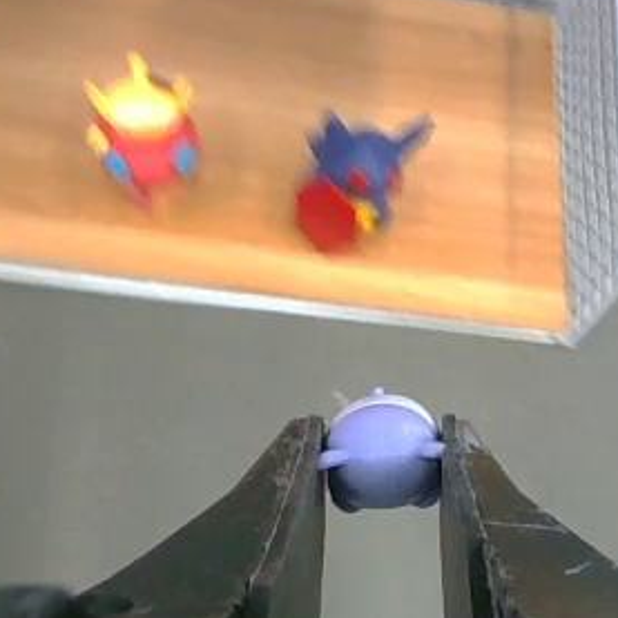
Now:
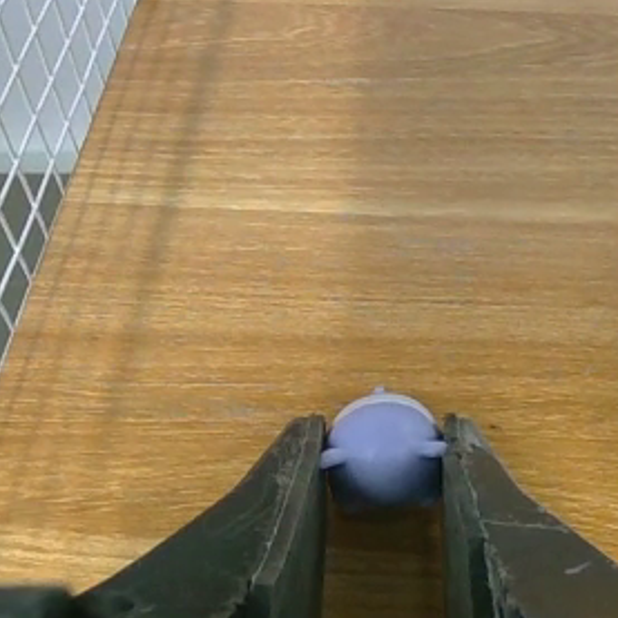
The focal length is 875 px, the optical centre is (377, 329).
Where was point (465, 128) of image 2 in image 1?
out of view
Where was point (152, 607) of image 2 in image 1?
on the gripper
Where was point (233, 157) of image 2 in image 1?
out of view
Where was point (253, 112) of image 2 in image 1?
out of view
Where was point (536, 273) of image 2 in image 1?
out of view
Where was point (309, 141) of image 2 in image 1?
out of view
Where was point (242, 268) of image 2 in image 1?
out of view
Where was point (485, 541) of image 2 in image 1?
on the gripper
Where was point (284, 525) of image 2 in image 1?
on the gripper
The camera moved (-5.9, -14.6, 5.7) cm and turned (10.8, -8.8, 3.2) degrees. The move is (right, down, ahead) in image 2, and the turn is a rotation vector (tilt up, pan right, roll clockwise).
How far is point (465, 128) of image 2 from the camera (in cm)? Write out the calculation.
Match in image 1: out of view, so can't triangulate
Depth by eye ~ 20.7 cm
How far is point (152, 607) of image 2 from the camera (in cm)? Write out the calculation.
Match in image 1: it moves with the camera, so can't triangulate
Depth by eye ~ 7.3 cm
